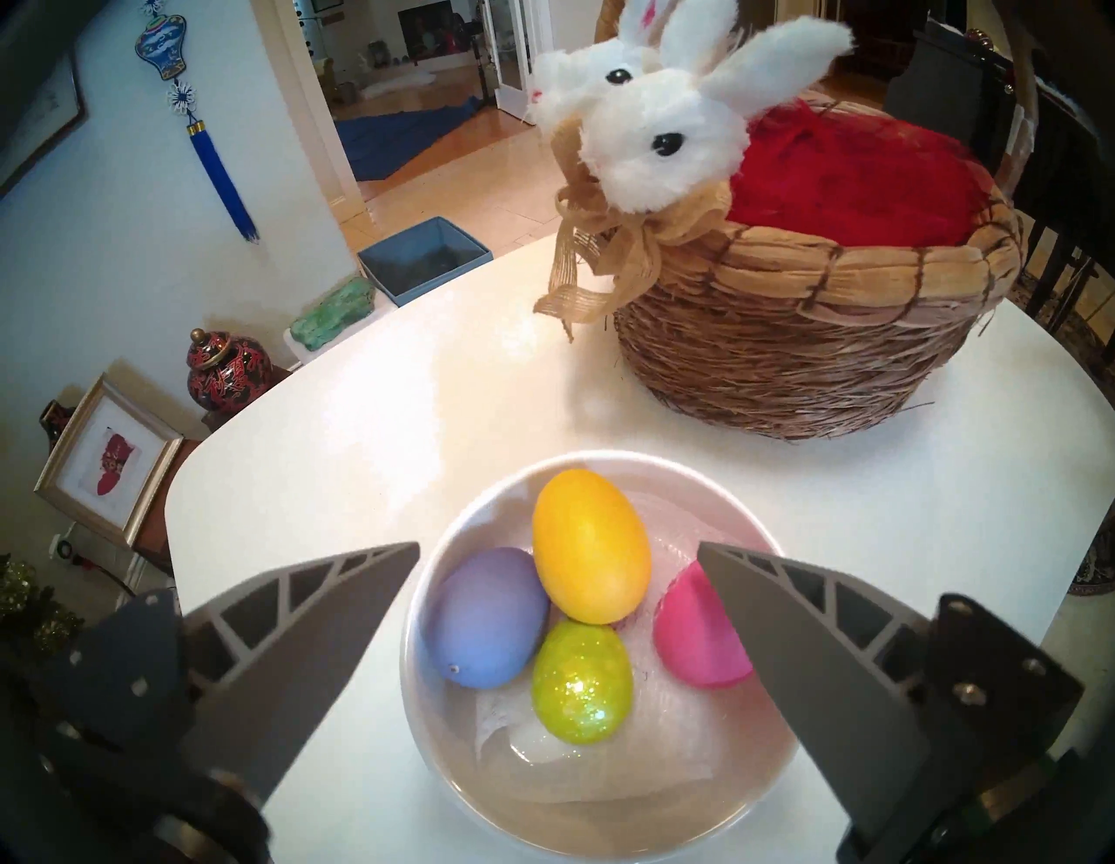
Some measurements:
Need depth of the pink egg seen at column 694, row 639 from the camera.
13.2 cm.
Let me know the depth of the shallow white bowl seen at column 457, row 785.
11.0 cm.
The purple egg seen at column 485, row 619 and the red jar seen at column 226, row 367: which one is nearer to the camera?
The purple egg.
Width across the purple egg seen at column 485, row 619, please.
3.9 cm.
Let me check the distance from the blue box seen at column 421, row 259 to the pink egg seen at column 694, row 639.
158.7 cm.
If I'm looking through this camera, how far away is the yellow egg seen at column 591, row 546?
13.7 cm.
